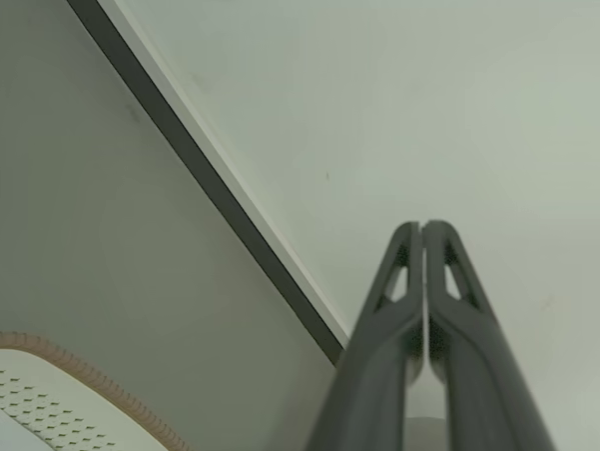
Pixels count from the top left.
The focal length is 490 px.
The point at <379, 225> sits 0.743 meters from the camera.
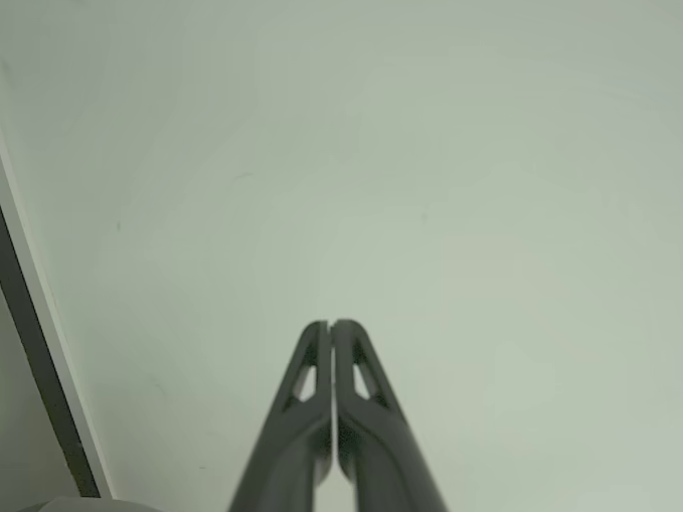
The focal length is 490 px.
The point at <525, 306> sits 0.701 meters from the camera.
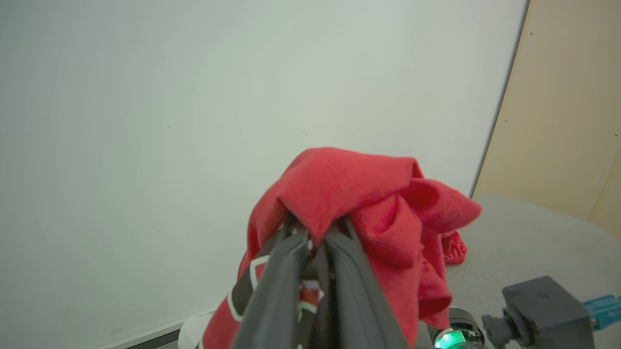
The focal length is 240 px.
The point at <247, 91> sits 0.576 meters from the camera.
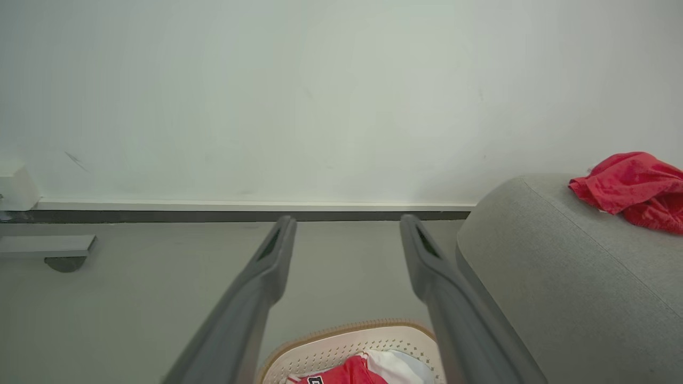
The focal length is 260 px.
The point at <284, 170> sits 0.644 meters from the camera.
